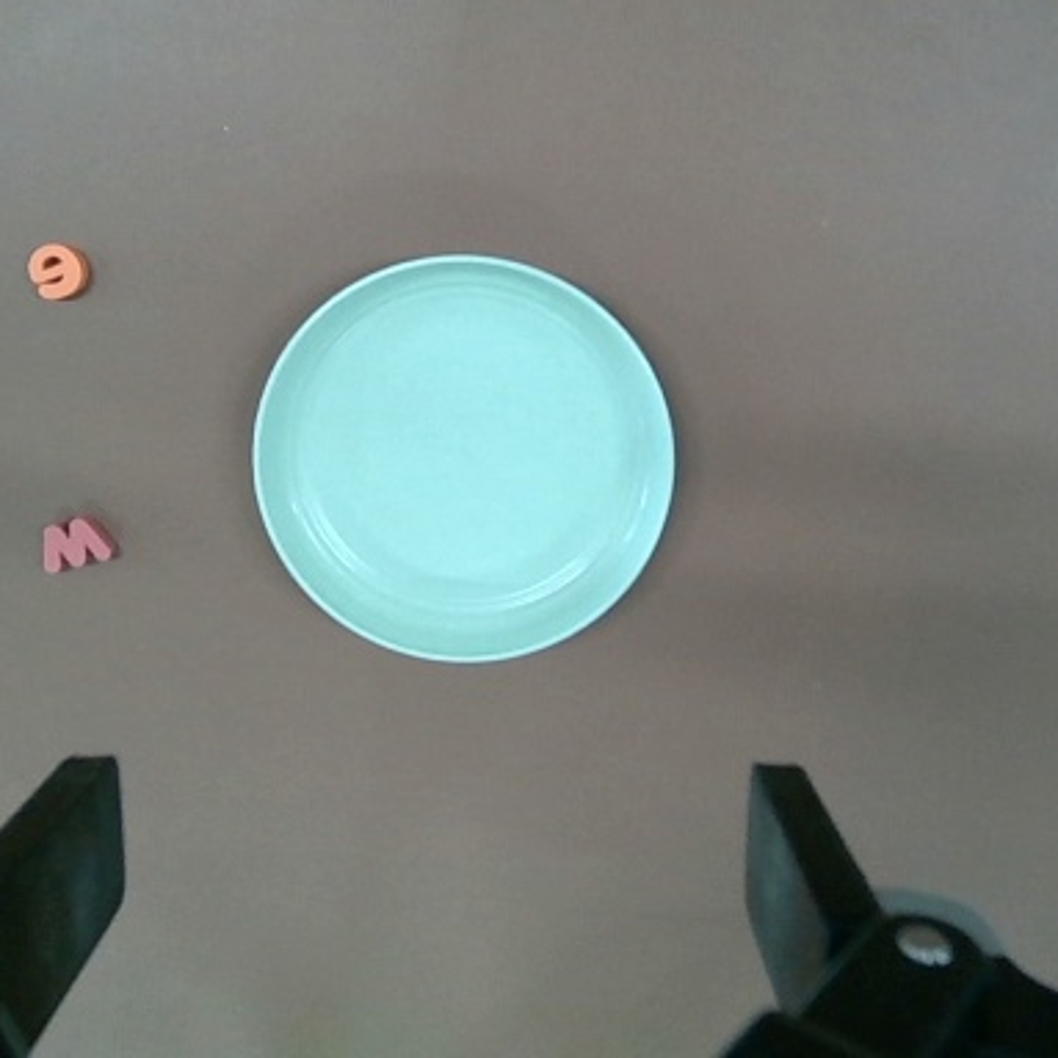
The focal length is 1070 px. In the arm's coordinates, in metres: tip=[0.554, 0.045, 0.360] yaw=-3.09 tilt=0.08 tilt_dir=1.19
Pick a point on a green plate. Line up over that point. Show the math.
Green plate: pixel (462, 459)
Where the gripper would land: (508, 387)
Gap right in the picture: about -0.023 m
Gap up in the picture: about -0.037 m
Picture right, in the arm's axes = (cos(yaw), sin(yaw)) = (cos(-3.09), sin(-3.09)) = (-0.999, -0.052)
Picture up, in the arm's axes = (-sin(yaw), cos(yaw)) = (0.052, -0.999)
Move = gap right * picture right + gap up * picture up = -0.023 * (-0.999, -0.052) + (-0.037) * (0.052, -0.999) = (0.021, 0.038) m
Goal = tip + move = (0.554, 0.045) + (0.021, 0.038) = (0.575, 0.083) m
Length of the move = sqrt(0.021^2 + 0.038^2) = 0.043 m
Lined up already (within 0.02 m)? 0.043 >= 0.02, so no
